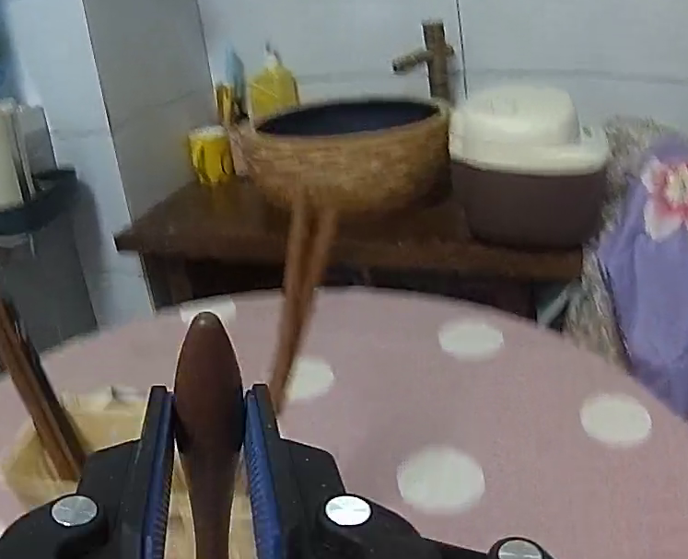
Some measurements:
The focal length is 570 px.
Query: What depth does the camera see point column 401, row 115 at?
Result: 43.0 in
Query: I'm trying to tell which is farther from the camera, point column 297, row 419 or point column 495, row 51.
Result: point column 495, row 51
Query: Please verify whether the lens is less than 20 in from point column 228, row 215. Answer yes or no.
Result: no
Query: depth from camera for point column 73, row 24
Result: 33.8 in
Query: What is the Euclidean distance between point column 401, row 115 and point column 73, row 24?
Result: 25.6 in
Query: I need to know: is point column 595, row 347 nearer the camera than point column 437, row 386 is? Answer yes or no.
Result: no
